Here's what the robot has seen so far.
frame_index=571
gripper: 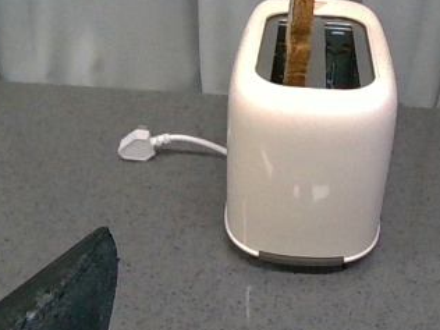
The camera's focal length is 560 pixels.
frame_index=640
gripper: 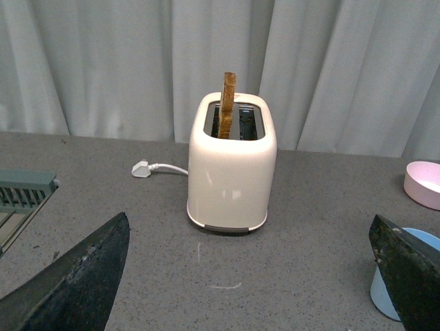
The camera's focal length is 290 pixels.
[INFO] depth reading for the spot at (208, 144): 39.1 cm
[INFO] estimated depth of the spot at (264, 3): 56.3 cm
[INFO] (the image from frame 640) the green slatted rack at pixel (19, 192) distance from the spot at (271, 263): 51.5 cm
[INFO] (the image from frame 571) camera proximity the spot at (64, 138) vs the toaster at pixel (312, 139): the toaster at pixel (312, 139)
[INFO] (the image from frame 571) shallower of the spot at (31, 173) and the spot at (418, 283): the spot at (418, 283)
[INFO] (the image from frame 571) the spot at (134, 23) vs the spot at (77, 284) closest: the spot at (77, 284)
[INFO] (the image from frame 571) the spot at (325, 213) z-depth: 42.4 cm
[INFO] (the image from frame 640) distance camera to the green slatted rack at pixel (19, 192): 57.9 cm
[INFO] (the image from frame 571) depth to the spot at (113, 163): 60.8 cm
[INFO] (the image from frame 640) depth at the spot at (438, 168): 62.1 cm
